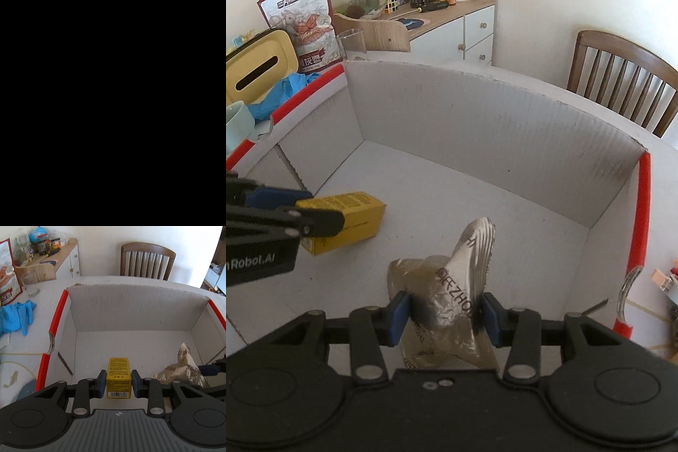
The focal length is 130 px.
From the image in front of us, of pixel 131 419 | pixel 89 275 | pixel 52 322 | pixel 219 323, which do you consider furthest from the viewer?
pixel 89 275

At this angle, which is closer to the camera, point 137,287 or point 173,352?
point 137,287

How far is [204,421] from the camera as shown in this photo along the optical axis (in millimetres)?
41

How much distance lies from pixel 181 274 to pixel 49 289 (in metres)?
1.228

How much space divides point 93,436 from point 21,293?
521 mm

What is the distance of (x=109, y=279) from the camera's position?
42.3 centimetres

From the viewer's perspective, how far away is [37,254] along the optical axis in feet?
2.020

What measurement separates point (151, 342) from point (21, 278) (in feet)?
1.386

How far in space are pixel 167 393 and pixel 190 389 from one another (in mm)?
19

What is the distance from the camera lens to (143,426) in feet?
0.157

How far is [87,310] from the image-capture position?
233 mm

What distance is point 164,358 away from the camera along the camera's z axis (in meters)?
0.244

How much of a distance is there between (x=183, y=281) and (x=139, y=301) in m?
1.257

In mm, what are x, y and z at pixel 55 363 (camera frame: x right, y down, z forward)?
(-68, 28, 142)

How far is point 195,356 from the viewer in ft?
0.805

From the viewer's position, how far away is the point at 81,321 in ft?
0.829

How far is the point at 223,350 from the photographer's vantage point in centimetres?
17.1

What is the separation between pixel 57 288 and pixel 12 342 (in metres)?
0.229

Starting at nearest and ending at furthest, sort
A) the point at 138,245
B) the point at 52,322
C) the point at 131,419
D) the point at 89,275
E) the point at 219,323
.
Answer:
1. the point at 131,419
2. the point at 52,322
3. the point at 219,323
4. the point at 138,245
5. the point at 89,275

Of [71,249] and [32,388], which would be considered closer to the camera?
[32,388]

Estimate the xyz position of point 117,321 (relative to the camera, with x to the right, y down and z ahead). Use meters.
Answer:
(0.008, -0.034, 0.259)

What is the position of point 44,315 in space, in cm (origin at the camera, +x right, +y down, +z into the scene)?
(-18.2, -6.1, 30.7)

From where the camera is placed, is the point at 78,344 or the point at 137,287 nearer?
the point at 137,287
